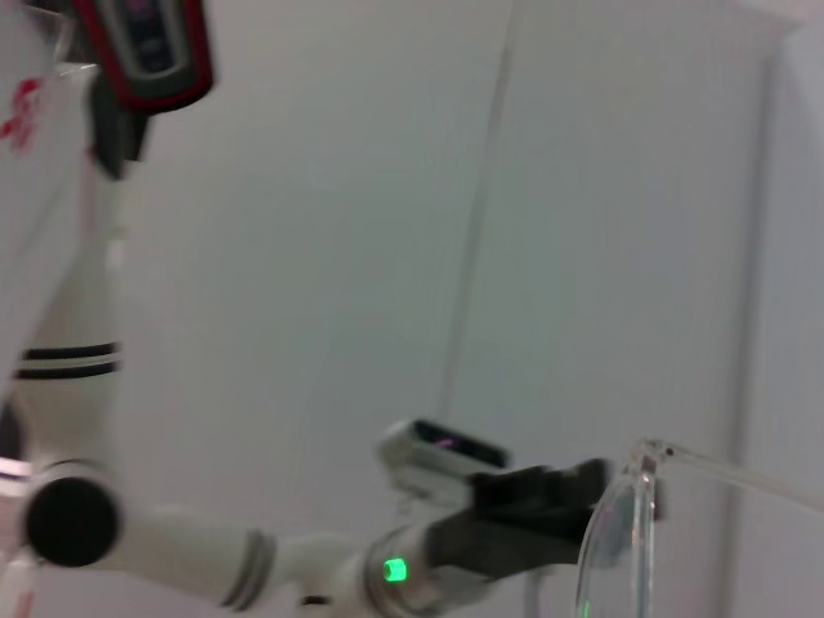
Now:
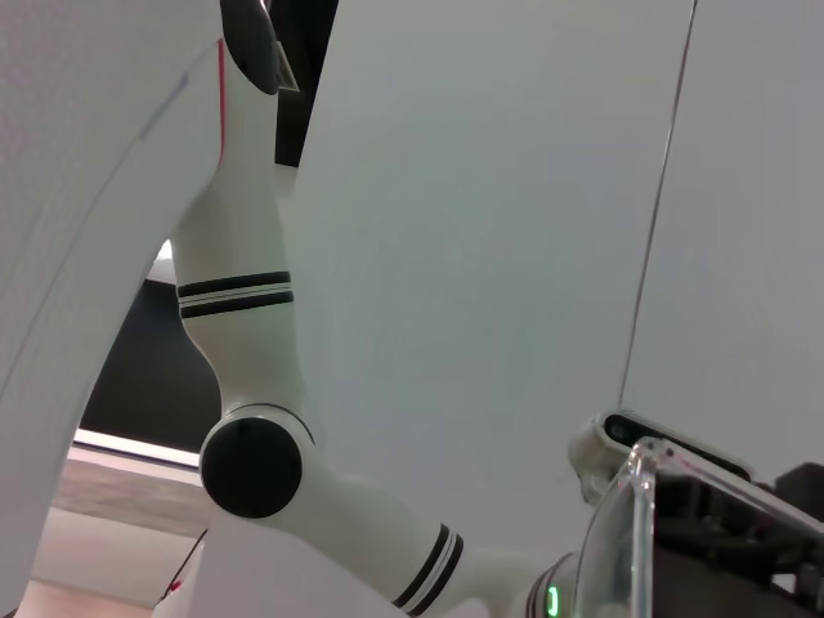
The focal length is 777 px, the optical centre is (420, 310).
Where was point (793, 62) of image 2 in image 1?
[574, 148]
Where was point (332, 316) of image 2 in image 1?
[162, 357]
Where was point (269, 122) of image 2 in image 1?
[121, 207]
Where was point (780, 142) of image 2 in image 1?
[561, 215]
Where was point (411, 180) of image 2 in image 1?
[243, 230]
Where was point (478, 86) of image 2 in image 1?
[308, 146]
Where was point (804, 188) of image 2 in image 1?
[578, 256]
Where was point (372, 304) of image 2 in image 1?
[203, 346]
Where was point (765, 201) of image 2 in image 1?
[548, 265]
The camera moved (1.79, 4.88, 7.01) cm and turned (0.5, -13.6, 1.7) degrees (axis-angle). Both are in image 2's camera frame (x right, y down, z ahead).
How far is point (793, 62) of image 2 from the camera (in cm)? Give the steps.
In image 1: (574, 148)
Lens distortion: small
Corrected for the turn = (574, 148) rotated by (-0.5, 13.6, -1.7) degrees = (773, 135)
Shift in y = 135 - 62 = 73 px
Pixels from centre = 135 - 310 = -175 px
Depth = (focal length · move down - pixels from centre · move ahead) / shift = (777 · 4.88 - (-175) · 7.01) / 73 = (3791.76 - (-1226.75)) / 73 = 5018.51 / 73 = 68.7 cm
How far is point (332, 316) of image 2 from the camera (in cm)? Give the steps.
In image 1: (162, 357)
Lens distortion: small
Corrected for the turn = (162, 357) rotated by (-0.5, 13.6, -1.7) degrees = (357, 366)
Shift in y = 366 - 316 = 50 px
Pixels from centre = 366 - 310 = 56 px
Depth = (focal length · move down - pixels from centre · move ahead) / shift = (777 · 4.88 - 56 · 7.01) / 50 = (3791.76 - 392.56) / 50 = 3399.2 / 50 = 68.0 cm
